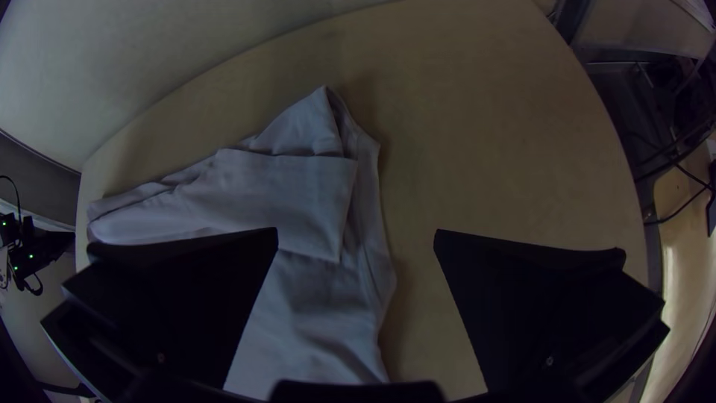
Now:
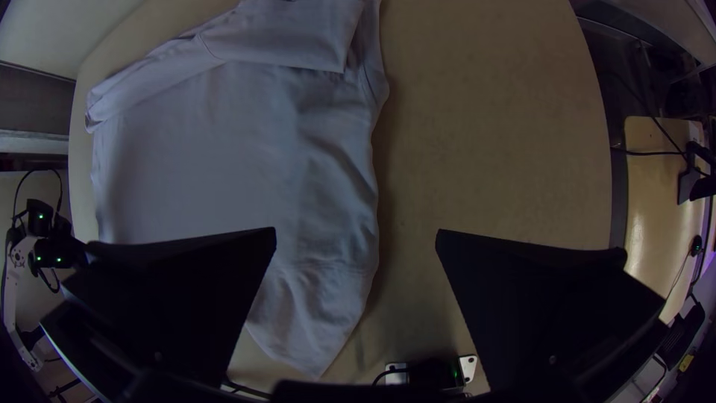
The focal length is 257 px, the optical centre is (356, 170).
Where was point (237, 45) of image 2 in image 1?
[218, 214]
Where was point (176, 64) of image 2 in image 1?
[161, 217]
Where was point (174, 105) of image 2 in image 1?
hidden
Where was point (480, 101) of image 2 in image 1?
hidden
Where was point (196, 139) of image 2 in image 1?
hidden
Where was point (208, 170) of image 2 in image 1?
hidden
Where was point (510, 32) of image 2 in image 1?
[541, 162]
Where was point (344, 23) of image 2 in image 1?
[335, 196]
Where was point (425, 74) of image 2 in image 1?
hidden
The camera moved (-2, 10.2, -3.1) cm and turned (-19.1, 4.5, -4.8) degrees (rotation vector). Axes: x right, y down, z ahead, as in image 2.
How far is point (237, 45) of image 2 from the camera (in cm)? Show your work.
In image 1: (218, 214)
Lens distortion: too large to triangulate
Depth ≈ 25.3 cm
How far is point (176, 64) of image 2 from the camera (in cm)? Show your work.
In image 1: (161, 217)
Lens distortion: too large to triangulate
Depth ≈ 26.7 cm
